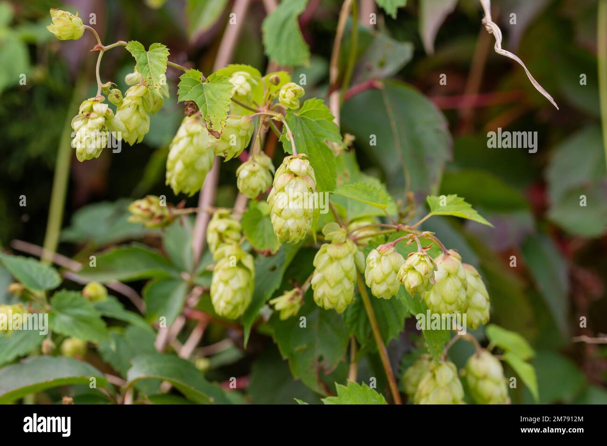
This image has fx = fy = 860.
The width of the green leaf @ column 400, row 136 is 49 mm.
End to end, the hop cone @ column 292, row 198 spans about 34 mm.
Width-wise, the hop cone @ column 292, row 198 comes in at 17 mm.
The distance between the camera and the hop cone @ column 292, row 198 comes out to 336 mm.
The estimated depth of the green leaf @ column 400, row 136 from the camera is 497 mm.
